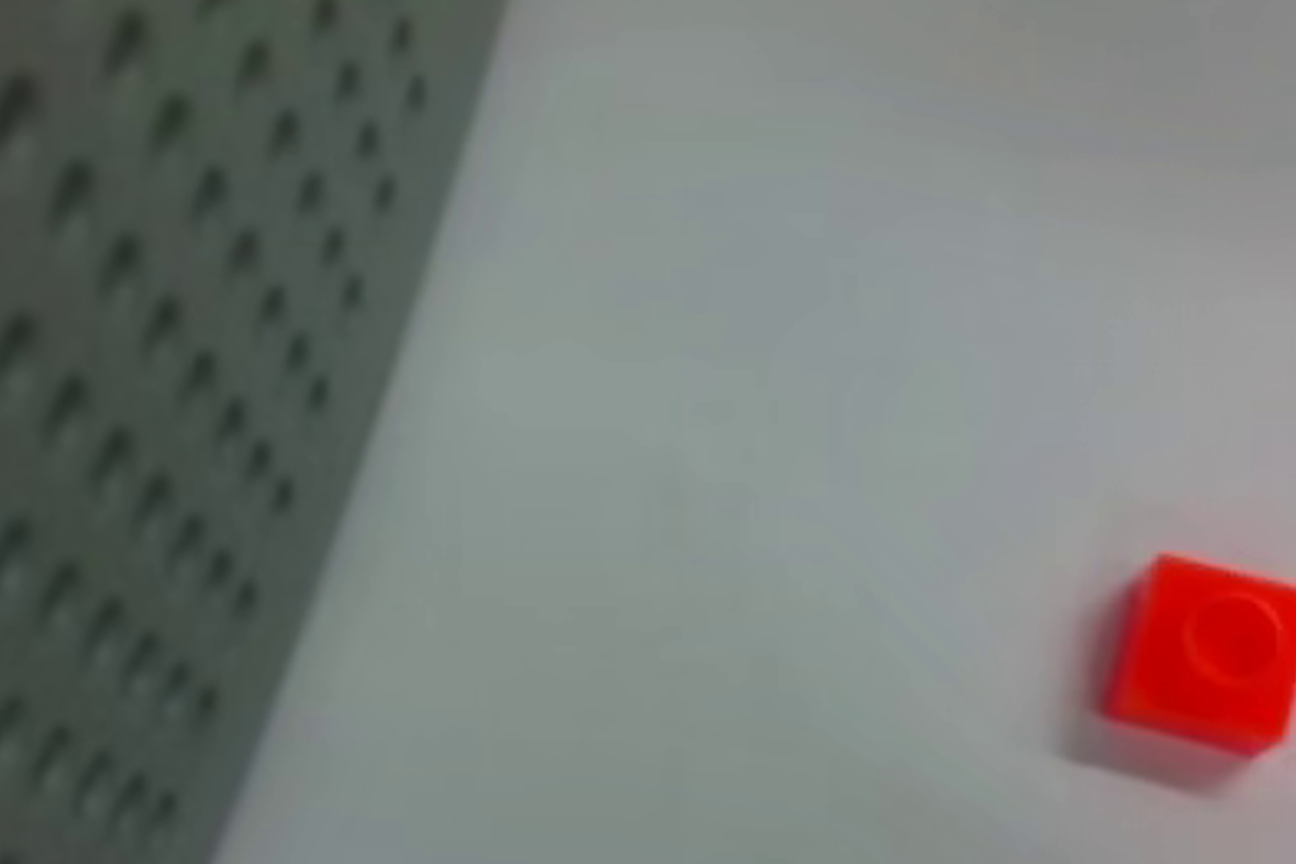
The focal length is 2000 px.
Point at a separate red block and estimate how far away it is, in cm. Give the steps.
Pixel: (1215, 638)
Edge pixels: (1191, 736), (1232, 573)
Apparent size = sqrt((1232 - 1191)^2 + (736 - 573)^2) = 168 px
Real size ≈ 1.6 cm
Distance = focal length * real size / apparent size = 2000 * 1.6 / 168 = 19.0 cm
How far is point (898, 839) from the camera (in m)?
0.21
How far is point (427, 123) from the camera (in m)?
0.20
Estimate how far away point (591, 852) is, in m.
0.21
